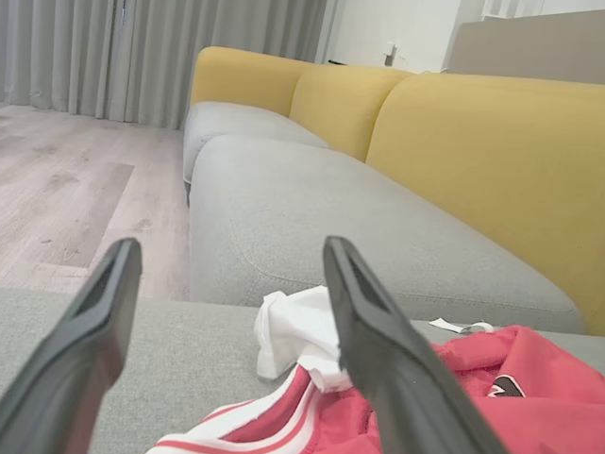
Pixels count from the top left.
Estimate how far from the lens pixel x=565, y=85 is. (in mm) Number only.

1015

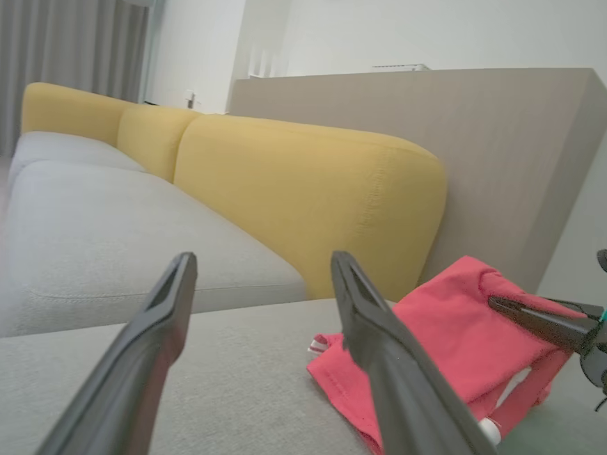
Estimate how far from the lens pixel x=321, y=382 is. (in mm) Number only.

305

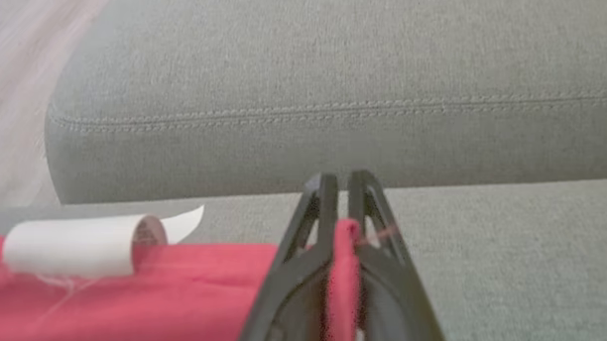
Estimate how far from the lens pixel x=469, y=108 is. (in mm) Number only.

334

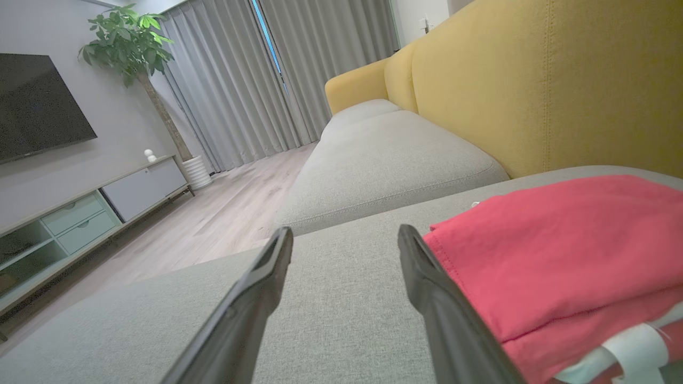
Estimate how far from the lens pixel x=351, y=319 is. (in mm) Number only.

231

